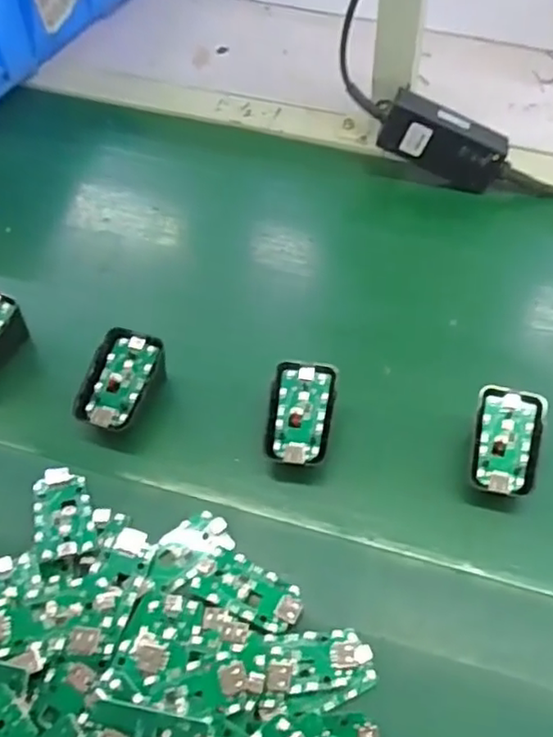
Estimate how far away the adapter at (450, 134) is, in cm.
58.6
